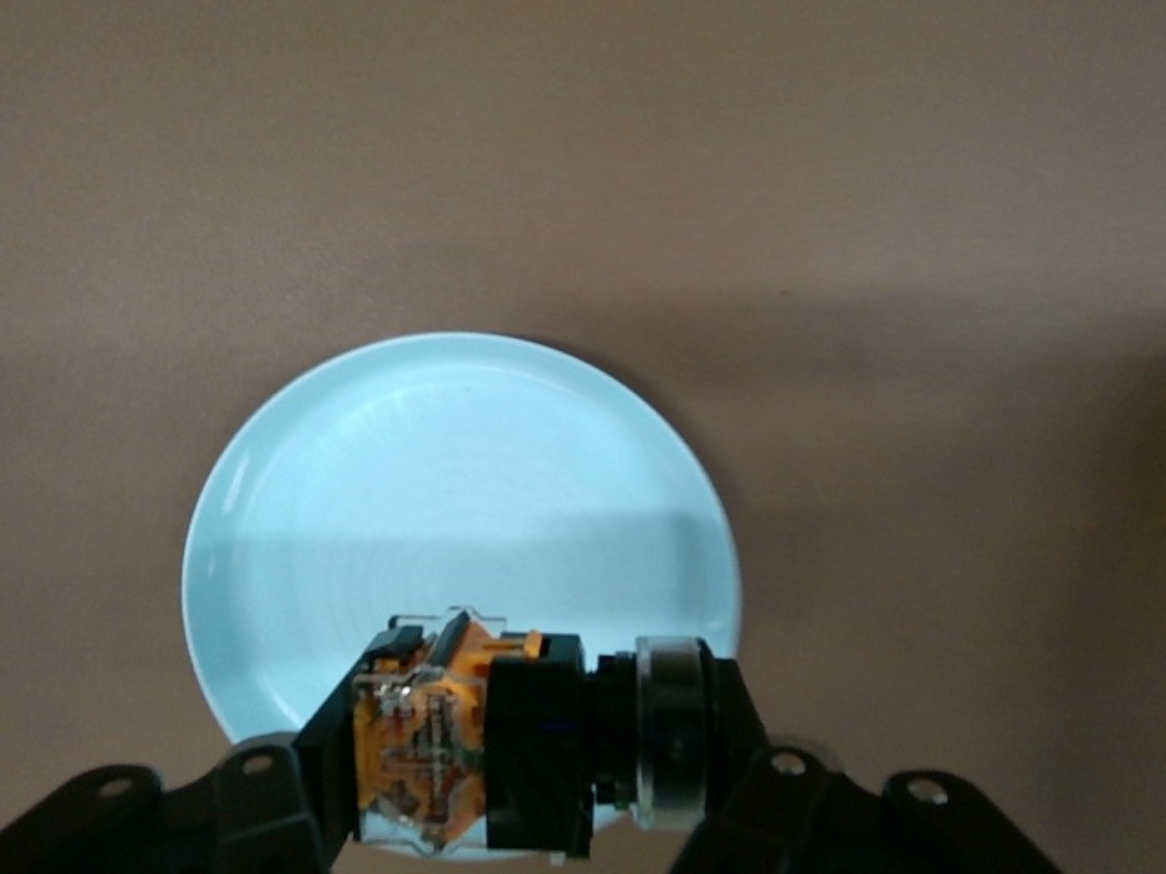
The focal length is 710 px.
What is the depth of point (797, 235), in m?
0.240
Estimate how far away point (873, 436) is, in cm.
25.3
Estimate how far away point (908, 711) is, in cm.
27.2
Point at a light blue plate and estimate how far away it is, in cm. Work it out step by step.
Position in the image: (430, 472)
Edges: (185, 562), (703, 472)
Apparent size = sqrt((703 - 185)^2 + (562 - 472)^2) = 526 px
True size: about 17.3 cm
Depth = focal length * true size / apparent size = 710 * 17.3 / 526 = 23.4 cm
